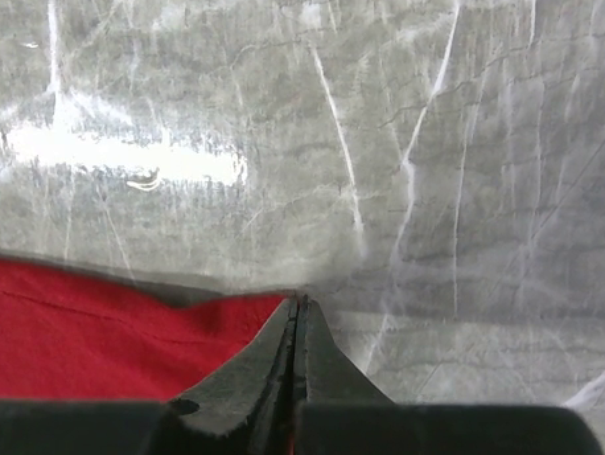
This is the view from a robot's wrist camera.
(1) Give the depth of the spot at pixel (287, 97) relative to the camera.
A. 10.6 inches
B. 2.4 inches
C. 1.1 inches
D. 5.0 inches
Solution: D
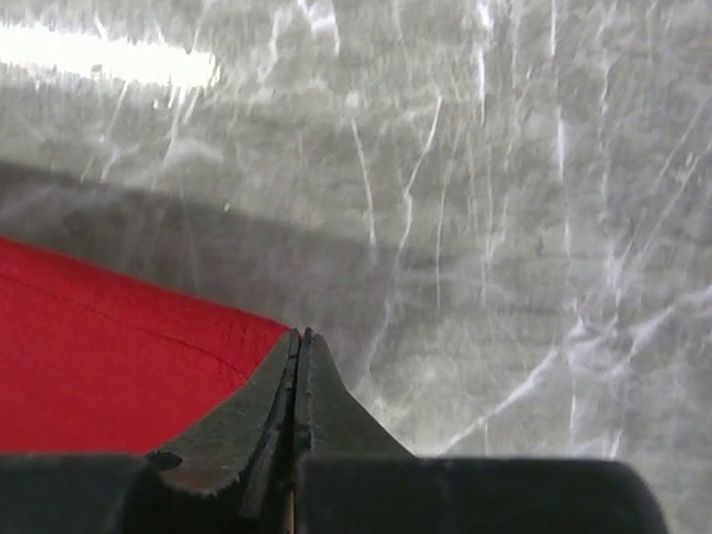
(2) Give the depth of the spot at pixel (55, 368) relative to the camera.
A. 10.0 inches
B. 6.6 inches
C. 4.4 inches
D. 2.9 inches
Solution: A
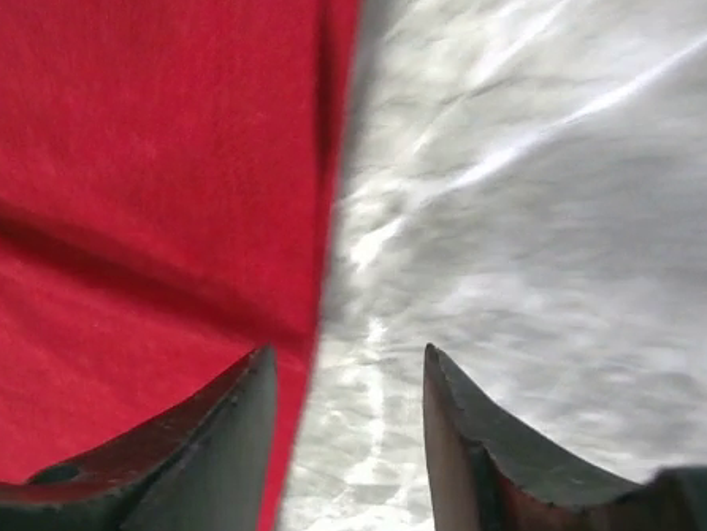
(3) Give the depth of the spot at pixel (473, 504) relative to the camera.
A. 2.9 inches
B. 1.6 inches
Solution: A
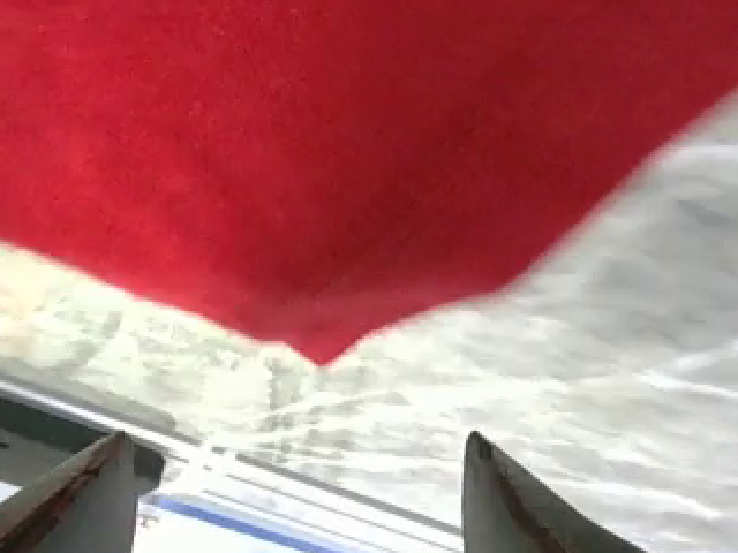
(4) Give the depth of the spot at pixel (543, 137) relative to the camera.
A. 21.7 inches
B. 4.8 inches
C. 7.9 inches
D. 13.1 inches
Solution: B
